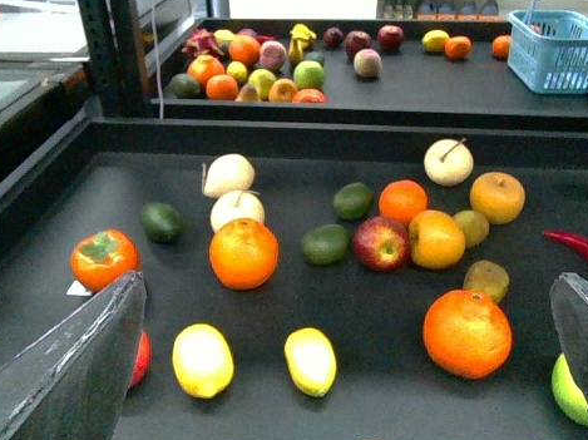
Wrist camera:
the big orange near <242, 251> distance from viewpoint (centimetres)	67.1
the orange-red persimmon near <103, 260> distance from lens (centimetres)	67.7
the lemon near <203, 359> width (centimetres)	6.4
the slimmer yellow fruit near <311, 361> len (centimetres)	7.9
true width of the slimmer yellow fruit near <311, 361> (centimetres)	5.6
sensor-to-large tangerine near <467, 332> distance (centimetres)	55.3
